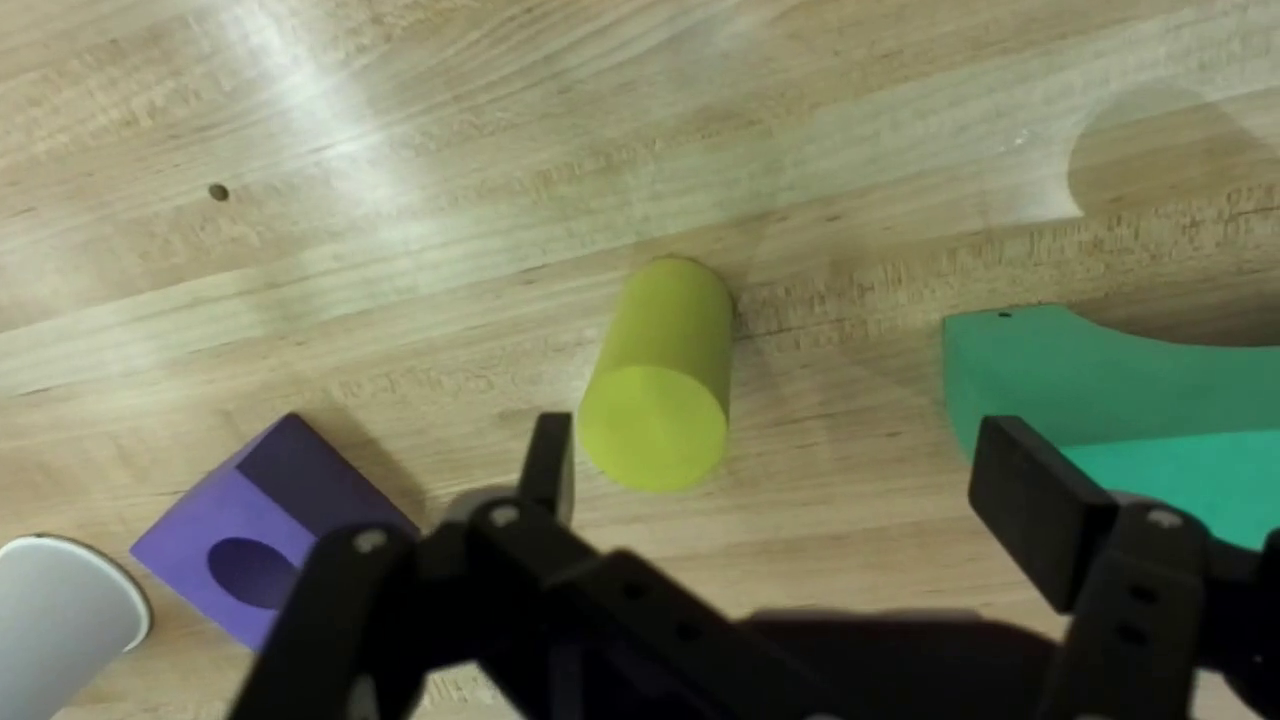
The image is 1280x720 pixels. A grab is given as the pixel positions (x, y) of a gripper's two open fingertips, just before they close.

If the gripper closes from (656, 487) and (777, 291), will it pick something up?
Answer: Yes

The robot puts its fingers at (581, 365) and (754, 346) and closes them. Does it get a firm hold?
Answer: Yes

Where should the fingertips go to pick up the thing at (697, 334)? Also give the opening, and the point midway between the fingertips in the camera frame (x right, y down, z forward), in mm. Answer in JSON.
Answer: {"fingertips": [[564, 353], [769, 396]], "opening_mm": 59, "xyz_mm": [7, 4, 206]}

